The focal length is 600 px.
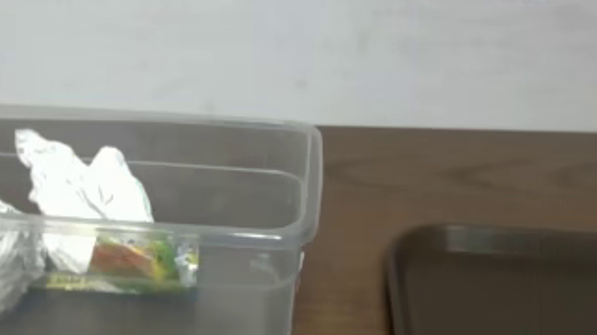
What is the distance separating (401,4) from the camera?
0.577m

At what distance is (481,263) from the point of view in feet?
1.388

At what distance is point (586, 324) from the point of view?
1.212 ft

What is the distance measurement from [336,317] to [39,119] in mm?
225

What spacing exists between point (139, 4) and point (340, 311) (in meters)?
0.355

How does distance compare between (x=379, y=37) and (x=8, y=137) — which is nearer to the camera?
(x=8, y=137)

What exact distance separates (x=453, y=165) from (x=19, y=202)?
1.207 feet

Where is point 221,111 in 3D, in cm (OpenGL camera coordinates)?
(-7.9, 5.6, -61.7)

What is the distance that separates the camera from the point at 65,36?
574mm

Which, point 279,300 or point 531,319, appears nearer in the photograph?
point 279,300

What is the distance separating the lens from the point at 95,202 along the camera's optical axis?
35.7 cm

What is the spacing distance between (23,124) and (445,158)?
37.0cm

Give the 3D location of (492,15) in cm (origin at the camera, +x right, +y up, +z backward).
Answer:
(17.9, 14.0, -58.6)

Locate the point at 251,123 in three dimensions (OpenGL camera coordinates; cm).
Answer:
(-3.0, 2.7, -37.5)

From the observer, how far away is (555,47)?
0.603 m

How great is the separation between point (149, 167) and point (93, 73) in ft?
0.804

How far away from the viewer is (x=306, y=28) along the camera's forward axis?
583 millimetres

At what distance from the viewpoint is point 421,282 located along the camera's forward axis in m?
0.399

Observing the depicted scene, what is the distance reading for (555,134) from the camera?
636 millimetres

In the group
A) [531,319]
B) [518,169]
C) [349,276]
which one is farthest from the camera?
[518,169]

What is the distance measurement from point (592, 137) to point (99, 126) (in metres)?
0.495

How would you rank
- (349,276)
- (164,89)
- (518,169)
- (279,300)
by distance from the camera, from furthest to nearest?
(164,89)
(518,169)
(349,276)
(279,300)

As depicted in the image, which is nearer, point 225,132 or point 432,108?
point 225,132
